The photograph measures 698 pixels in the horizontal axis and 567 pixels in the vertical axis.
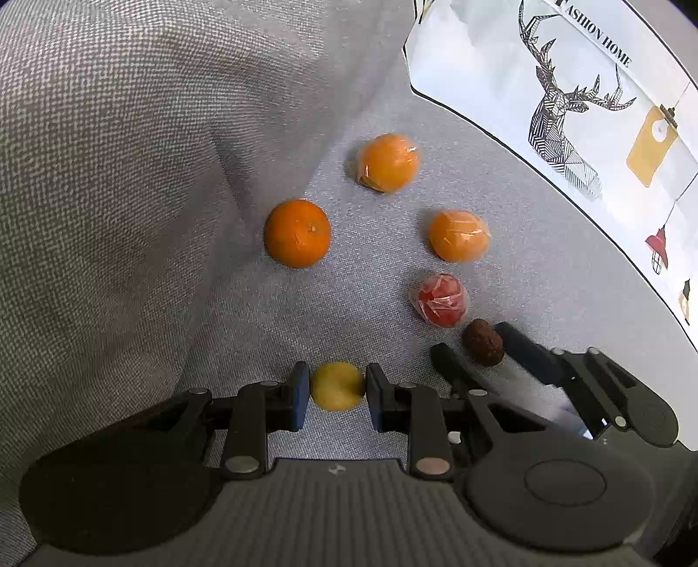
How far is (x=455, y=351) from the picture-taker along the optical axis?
19.4 centimetres

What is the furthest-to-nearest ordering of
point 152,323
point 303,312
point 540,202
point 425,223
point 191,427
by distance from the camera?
1. point 540,202
2. point 425,223
3. point 303,312
4. point 152,323
5. point 191,427

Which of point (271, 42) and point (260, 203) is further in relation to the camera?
point (260, 203)

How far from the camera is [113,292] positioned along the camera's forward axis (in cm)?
7.5

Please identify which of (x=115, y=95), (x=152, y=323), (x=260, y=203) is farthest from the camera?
(x=260, y=203)

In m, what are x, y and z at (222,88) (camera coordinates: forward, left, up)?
(0.076, 0.034, 0.059)

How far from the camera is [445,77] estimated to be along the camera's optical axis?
26.0cm

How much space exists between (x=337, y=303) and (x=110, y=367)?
127 mm

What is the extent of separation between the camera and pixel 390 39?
0.174 m

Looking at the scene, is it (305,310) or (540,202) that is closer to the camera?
(305,310)

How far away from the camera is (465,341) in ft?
0.630

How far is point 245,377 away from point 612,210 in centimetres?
43.0

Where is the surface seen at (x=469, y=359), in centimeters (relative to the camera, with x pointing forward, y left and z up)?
(19.5, -8.3, -4.4)

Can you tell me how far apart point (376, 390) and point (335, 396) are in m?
0.033

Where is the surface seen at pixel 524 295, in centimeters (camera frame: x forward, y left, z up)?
(22.0, -14.0, -0.4)

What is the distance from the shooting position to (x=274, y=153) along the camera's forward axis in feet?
0.438

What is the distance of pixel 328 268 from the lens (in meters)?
0.192

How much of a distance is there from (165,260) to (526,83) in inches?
15.39

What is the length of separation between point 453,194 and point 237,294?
0.560 feet

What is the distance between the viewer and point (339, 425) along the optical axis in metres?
0.168

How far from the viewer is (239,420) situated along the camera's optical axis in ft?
0.255

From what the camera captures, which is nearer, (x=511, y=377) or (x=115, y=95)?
(x=115, y=95)

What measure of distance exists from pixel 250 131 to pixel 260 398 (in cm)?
9.1
